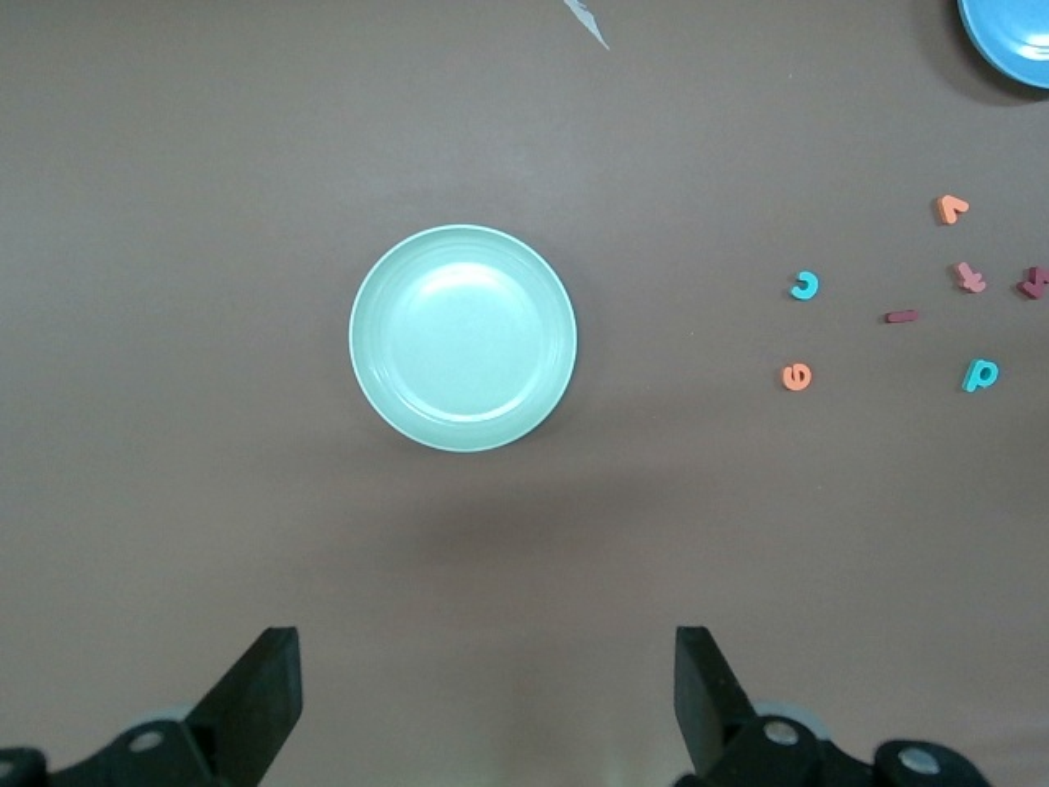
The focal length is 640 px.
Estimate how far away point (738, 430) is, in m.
0.599
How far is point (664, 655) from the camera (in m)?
0.639
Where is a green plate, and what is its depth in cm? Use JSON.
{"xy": [461, 318], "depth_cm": 56.9}
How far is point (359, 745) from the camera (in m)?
0.648
